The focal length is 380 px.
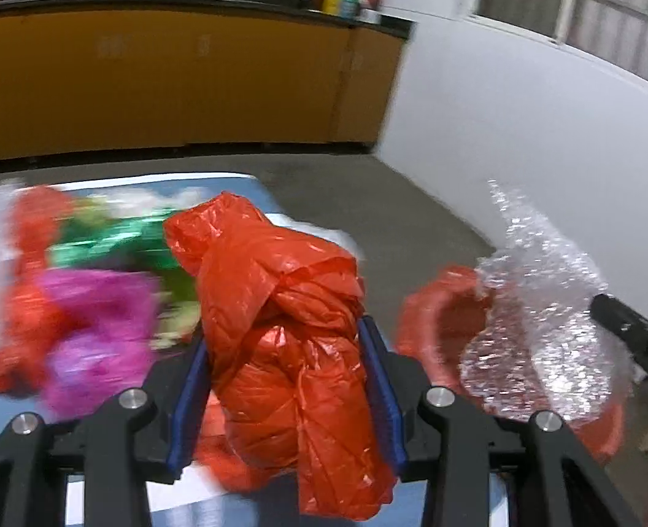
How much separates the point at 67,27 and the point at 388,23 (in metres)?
1.732

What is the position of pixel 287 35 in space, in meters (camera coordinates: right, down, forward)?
(-0.152, -1.057, 1.525)

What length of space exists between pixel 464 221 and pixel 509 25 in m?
1.007

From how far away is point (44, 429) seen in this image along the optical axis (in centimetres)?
5.8

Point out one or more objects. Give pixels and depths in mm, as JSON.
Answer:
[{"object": "red plastic bag", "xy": [290, 326], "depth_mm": 107}]

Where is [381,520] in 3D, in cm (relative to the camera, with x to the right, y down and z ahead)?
(4.1, 16.6, 20.1)

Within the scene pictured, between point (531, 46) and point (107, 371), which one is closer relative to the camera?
point (107, 371)

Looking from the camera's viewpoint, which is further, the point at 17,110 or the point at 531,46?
the point at 531,46

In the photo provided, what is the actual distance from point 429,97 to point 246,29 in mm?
1008

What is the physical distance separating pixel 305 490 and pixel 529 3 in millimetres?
2139

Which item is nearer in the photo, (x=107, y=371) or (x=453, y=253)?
(x=107, y=371)

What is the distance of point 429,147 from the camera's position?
1.898m

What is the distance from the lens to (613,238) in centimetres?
115.1

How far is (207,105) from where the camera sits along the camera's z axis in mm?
1561

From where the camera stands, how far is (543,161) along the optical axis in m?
1.368

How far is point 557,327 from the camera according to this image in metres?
0.216

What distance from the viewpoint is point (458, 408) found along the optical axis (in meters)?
0.075

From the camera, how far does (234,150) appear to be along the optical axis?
72.86 inches
